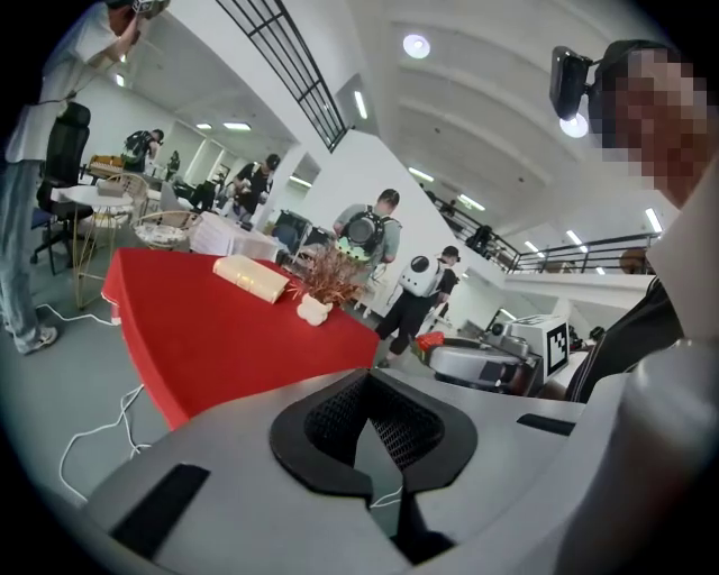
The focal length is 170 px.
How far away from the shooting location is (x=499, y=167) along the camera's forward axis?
128.59 inches

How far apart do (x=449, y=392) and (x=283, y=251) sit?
270.5 cm

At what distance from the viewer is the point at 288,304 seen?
1.810 ft

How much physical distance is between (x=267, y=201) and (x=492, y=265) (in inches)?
227.43

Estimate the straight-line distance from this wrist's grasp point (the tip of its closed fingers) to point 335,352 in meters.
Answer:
0.392

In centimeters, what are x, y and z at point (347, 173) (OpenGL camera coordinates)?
(-33.1, 247.4, -330.9)

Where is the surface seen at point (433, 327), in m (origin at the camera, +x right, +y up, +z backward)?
(1.468, -0.859, -3.353)

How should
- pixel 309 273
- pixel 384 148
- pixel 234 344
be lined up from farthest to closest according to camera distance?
pixel 384 148 → pixel 309 273 → pixel 234 344

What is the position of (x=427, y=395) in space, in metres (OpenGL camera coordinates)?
(0.030, -0.051, -0.068)

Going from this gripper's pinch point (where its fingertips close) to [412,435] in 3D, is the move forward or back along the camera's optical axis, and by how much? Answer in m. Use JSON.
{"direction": "back", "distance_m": 0.048}

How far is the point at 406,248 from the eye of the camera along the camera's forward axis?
3.264 m

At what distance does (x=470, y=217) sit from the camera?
14.596ft

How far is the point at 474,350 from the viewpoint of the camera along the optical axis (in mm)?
155

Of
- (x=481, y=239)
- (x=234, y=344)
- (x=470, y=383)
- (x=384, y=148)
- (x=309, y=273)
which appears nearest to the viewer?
(x=470, y=383)

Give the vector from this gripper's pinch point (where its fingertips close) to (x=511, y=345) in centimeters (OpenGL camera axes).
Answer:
(17.0, -1.7, -4.9)

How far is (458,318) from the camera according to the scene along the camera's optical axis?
4636 millimetres

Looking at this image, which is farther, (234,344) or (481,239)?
(481,239)

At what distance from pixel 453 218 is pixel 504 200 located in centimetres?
183.6

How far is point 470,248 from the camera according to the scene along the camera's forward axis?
4.294 meters

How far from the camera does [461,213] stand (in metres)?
4.443

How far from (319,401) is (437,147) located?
5905mm

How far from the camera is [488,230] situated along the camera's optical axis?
4.308 m

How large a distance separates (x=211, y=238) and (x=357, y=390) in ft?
5.839

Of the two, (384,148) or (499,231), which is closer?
(384,148)

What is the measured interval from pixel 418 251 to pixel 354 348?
3.062m

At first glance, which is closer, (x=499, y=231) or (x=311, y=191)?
(x=311, y=191)

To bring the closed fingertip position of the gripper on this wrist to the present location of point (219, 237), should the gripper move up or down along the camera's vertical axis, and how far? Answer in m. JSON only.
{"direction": "up", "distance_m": 0.472}
